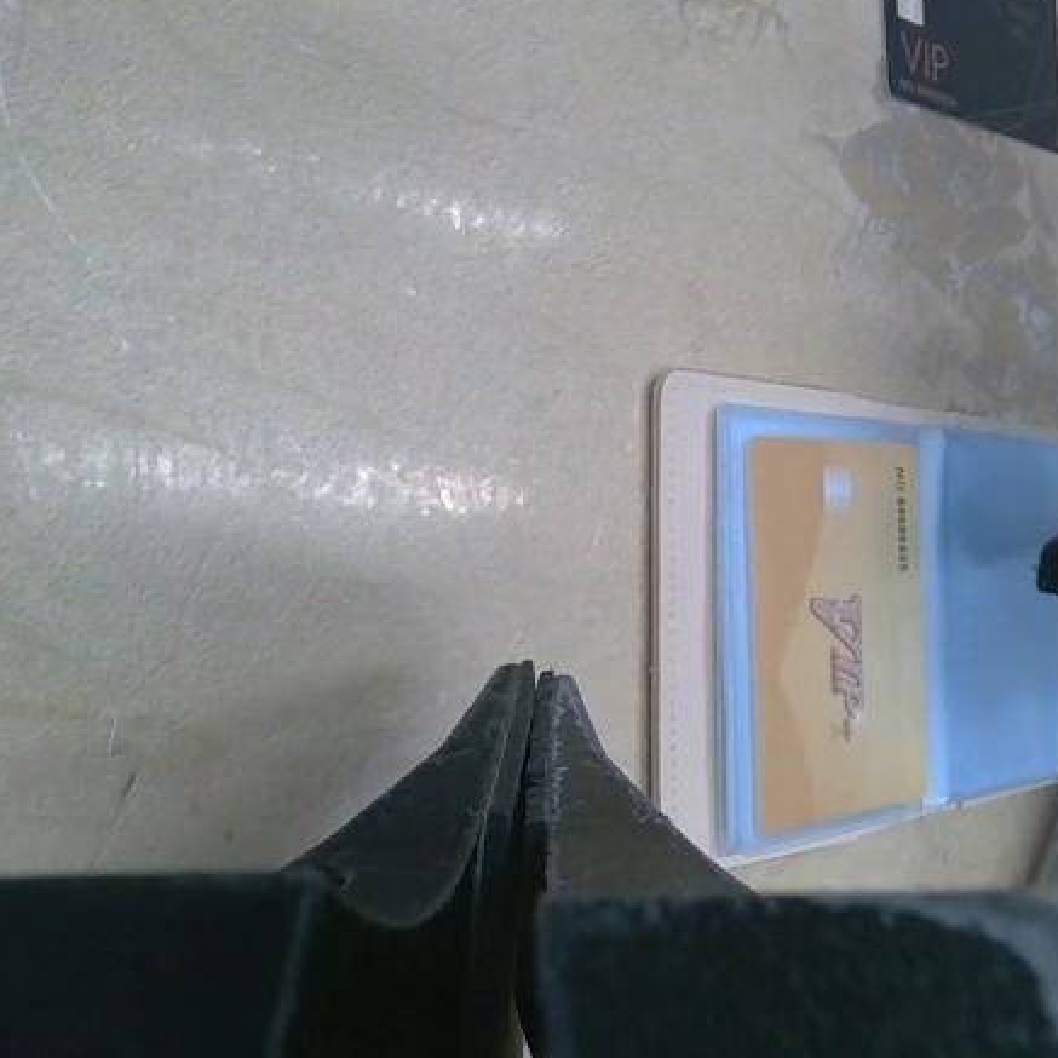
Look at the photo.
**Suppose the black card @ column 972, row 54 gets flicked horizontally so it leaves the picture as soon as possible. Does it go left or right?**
right

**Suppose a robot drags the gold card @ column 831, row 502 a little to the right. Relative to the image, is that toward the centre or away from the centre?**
away from the centre

